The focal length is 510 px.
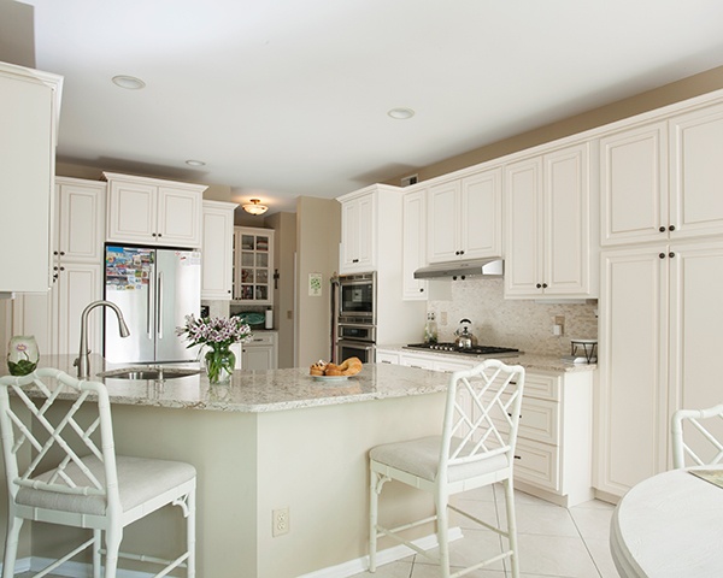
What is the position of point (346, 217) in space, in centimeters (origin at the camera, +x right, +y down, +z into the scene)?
(-16, -76, 538)

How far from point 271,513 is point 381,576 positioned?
62 centimetres

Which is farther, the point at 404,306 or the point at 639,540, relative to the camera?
the point at 404,306

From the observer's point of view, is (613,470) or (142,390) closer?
(142,390)

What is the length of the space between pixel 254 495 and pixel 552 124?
11.2ft

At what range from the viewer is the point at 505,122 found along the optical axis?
12.8 ft

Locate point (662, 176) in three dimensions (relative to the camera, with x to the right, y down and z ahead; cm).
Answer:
(172, -64, 289)

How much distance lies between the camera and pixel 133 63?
298cm

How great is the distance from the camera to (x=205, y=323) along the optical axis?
232 cm

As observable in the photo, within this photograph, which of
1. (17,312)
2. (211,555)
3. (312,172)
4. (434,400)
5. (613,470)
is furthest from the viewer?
(312,172)

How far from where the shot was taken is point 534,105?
11.7 ft

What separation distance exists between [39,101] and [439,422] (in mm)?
2461

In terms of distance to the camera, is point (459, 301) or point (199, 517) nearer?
point (199, 517)

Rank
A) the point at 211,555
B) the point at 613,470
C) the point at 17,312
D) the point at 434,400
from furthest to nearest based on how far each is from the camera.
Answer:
the point at 17,312
the point at 613,470
the point at 434,400
the point at 211,555

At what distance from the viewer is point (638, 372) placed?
9.84 feet

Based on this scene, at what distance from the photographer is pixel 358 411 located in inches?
92.6

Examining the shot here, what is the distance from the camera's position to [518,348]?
13.7ft

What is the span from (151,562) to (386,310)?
3166 mm

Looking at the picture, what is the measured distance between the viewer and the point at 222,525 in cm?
208

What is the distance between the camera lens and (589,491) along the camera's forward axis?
3.25 m

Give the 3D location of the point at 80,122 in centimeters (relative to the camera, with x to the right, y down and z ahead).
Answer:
(-221, -131, 396)

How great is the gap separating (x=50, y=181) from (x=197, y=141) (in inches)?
86.5

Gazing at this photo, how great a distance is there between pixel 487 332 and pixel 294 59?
276cm
